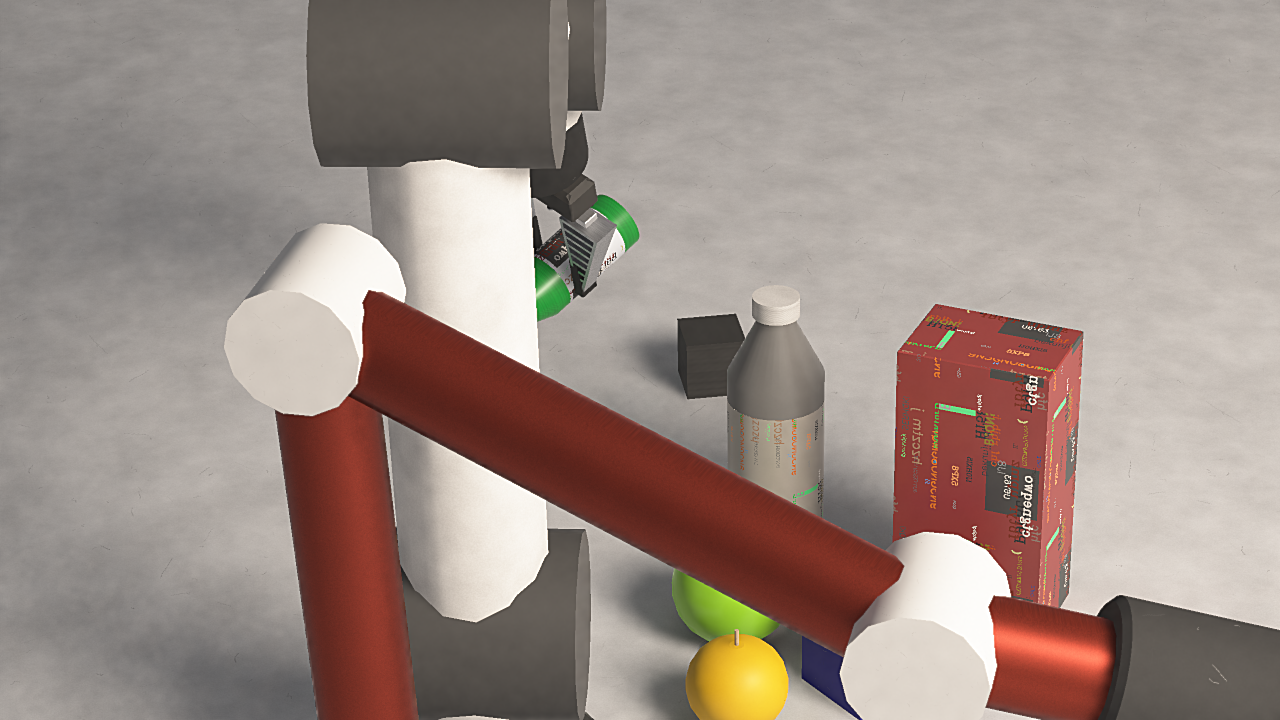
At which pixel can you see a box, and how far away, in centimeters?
(991, 441), 179.1 centimeters

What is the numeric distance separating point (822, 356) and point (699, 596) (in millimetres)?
401

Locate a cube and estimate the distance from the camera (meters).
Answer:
(707, 353), 2.115 meters

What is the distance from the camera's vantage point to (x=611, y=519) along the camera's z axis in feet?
3.949

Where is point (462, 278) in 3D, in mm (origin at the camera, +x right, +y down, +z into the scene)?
(-88, -41, 1498)

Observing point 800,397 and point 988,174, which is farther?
point 988,174

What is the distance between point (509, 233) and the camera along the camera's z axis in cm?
150.0

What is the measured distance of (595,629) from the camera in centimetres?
187.4

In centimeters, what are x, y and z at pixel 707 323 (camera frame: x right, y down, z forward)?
(4.8, -2.6, 213.9)

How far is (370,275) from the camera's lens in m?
1.251

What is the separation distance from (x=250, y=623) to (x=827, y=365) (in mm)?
499

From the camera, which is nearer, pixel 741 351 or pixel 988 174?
pixel 741 351

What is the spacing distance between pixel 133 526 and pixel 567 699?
0.480 meters

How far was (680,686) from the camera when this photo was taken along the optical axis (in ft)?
5.964

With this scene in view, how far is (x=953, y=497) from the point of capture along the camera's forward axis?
1.821 meters

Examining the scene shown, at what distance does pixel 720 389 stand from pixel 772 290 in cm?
25.4

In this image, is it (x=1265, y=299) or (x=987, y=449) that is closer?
(x=987, y=449)

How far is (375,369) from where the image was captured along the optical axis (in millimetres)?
1227

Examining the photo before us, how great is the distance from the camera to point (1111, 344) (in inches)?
86.20
